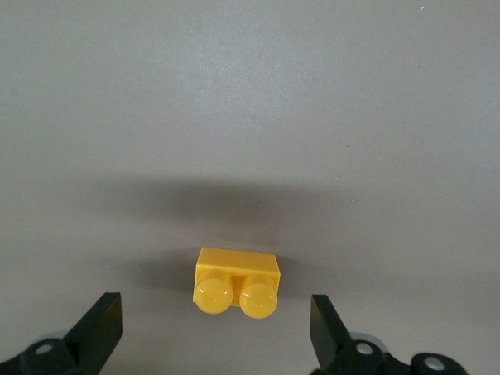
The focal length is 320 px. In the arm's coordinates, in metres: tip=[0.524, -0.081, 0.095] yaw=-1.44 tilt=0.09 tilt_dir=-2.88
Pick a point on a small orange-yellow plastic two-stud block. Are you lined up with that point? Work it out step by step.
Small orange-yellow plastic two-stud block: at (232, 277)
Going straight down, the gripper lands at: (224, 231)
Offset right in the picture ≈ 0.007 m
Offset up in the picture ≈ -0.026 m
Picture right, in the arm's axes = (cos(yaw), sin(yaw)) = (cos(-1.44), sin(-1.44)) = (0.130, -0.991)
Picture up, in the arm's axes = (-sin(yaw), cos(yaw)) = (0.991, 0.130)
Move = offset right × picture right + offset up × picture up = 0.007 × (0.130, -0.991) + (-0.026) × (0.991, 0.130) = (-0.025, -0.010) m
Goal = tip + move = (0.524, -0.081) + (-0.025, -0.010) = (0.499, -0.091) m
Distance to move = √((-0.025)² + (-0.010)²) = 0.027 m
Lined up (within 0.02 m)? 0.027 ≥ 0.02, so no
